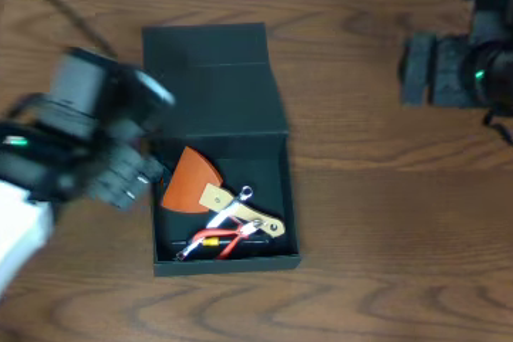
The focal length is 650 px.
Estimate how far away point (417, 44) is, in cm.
61.4
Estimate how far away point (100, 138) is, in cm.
62.0
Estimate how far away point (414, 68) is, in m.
0.620
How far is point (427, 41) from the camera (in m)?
0.614
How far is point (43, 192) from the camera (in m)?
0.475
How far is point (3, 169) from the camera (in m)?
0.482
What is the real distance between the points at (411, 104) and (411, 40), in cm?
6.1
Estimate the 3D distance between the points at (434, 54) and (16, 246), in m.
0.416
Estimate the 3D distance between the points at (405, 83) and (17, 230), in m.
0.392
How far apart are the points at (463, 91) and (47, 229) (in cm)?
39.8
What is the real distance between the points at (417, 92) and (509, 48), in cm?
10.6
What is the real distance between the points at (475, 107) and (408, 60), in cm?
7.6
